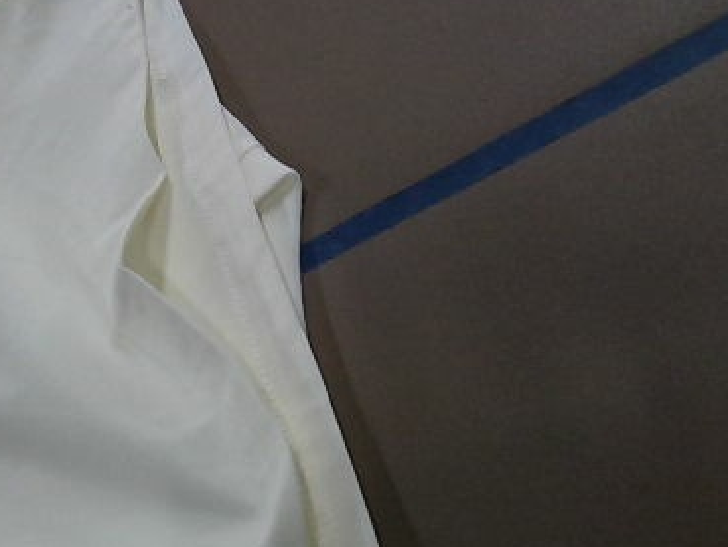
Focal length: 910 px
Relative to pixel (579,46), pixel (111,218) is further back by 7.4 centimeters.
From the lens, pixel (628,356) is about 24.5 centimeters away.
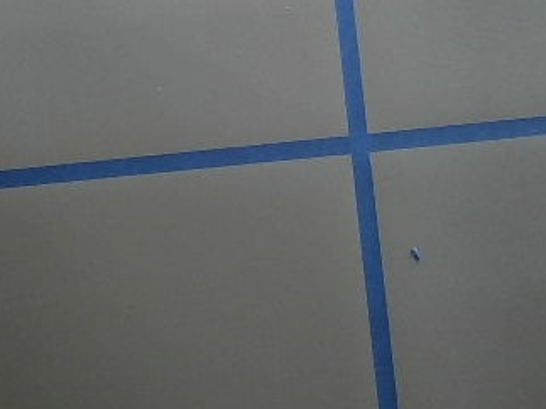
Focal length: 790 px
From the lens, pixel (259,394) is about 42.0 centimeters away.
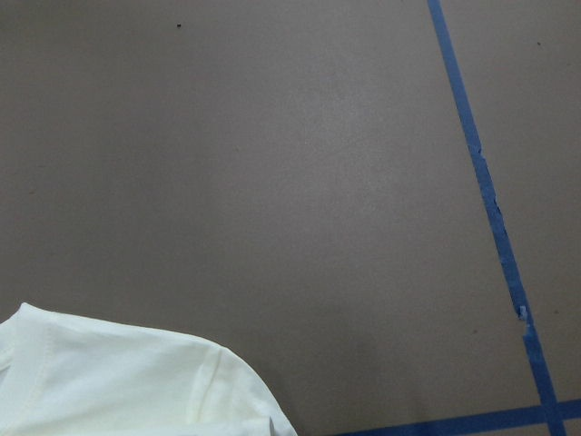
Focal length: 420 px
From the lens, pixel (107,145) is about 31.5 centimeters away.
